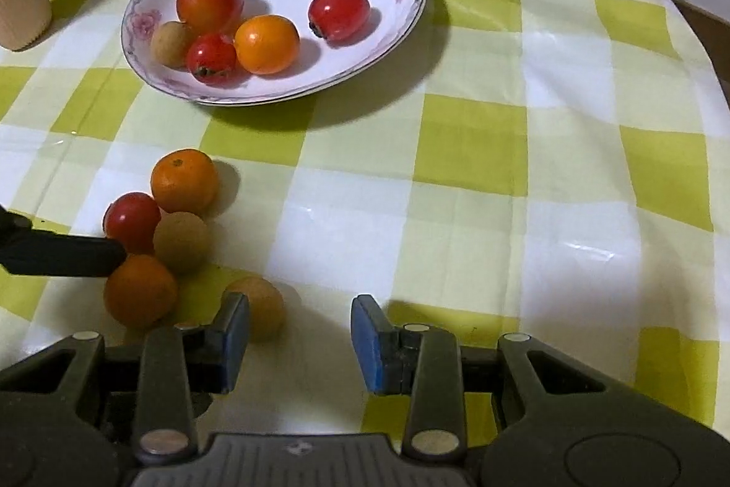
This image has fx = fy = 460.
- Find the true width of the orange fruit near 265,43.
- It's about 3.6 cm across.
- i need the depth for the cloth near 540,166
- The camera is 20.6 cm from the cloth near 540,166.
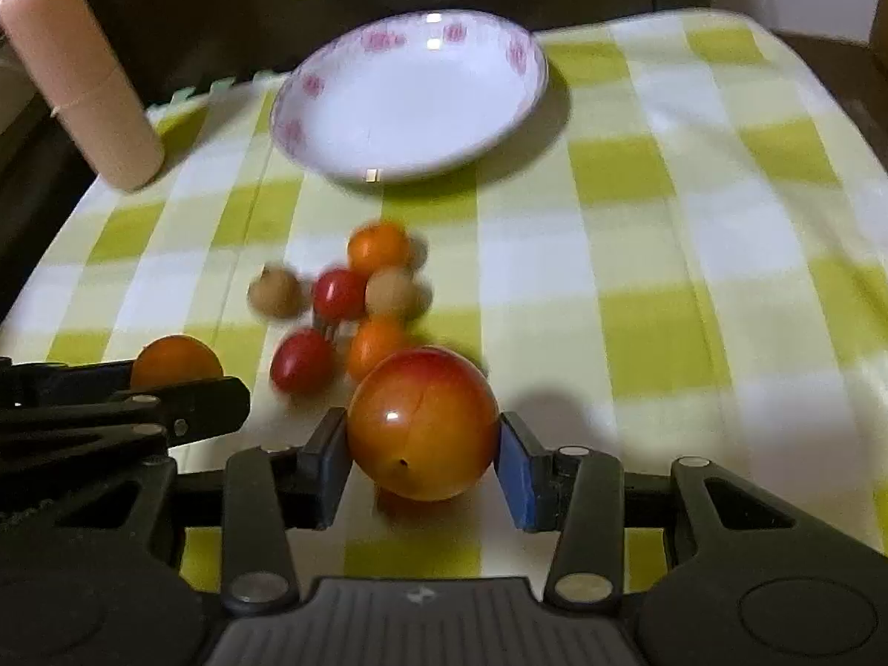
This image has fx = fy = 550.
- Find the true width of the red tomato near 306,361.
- It's about 3.0 cm across.
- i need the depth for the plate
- The camera is 37.9 cm from the plate.
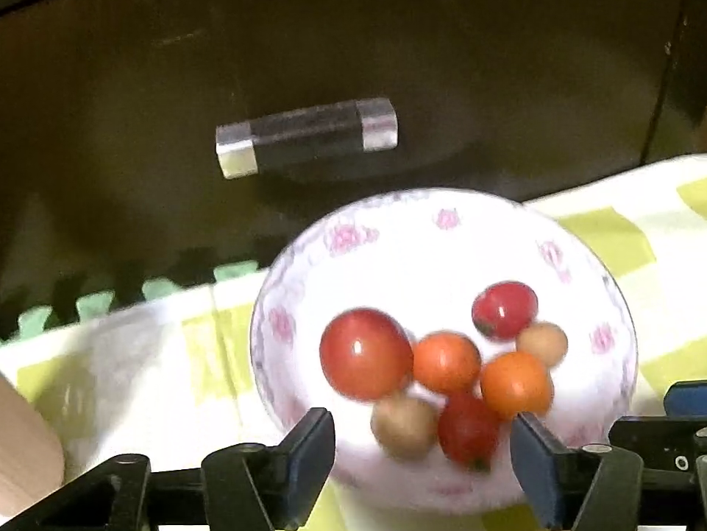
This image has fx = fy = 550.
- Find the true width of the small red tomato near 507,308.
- It's about 3.3 cm across.
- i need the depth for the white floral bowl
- The camera is 31.4 cm from the white floral bowl.
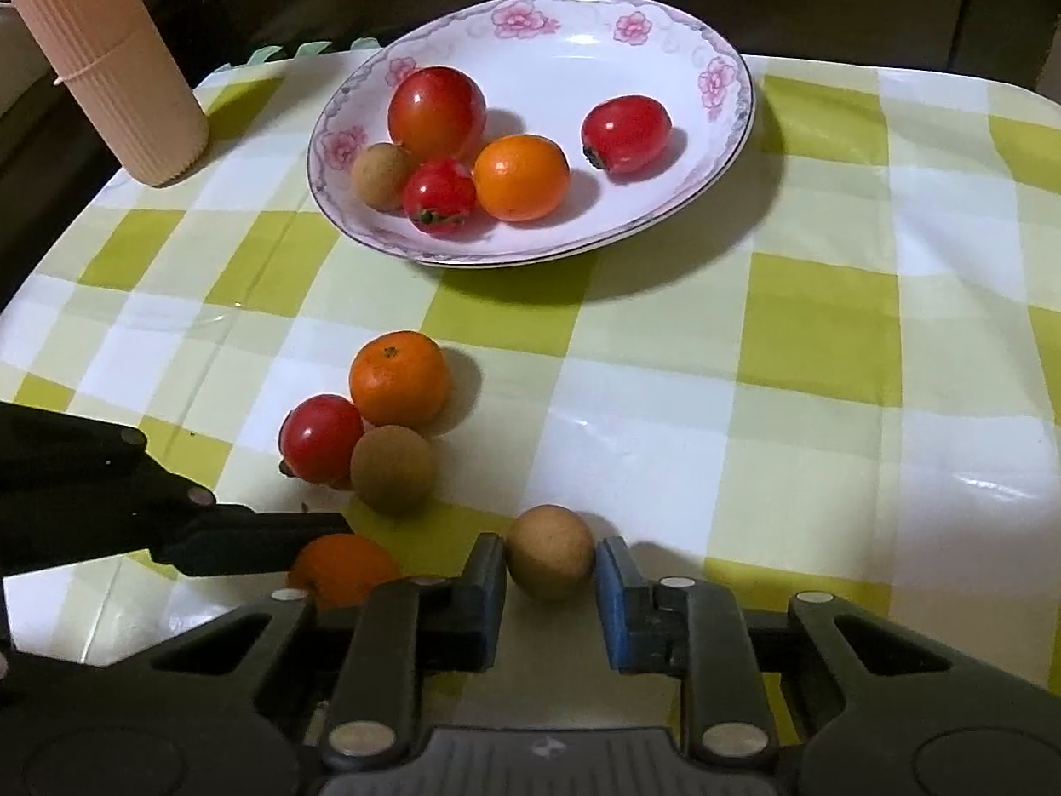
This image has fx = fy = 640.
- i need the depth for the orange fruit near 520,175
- The camera is 21.7 cm from the orange fruit near 520,175.
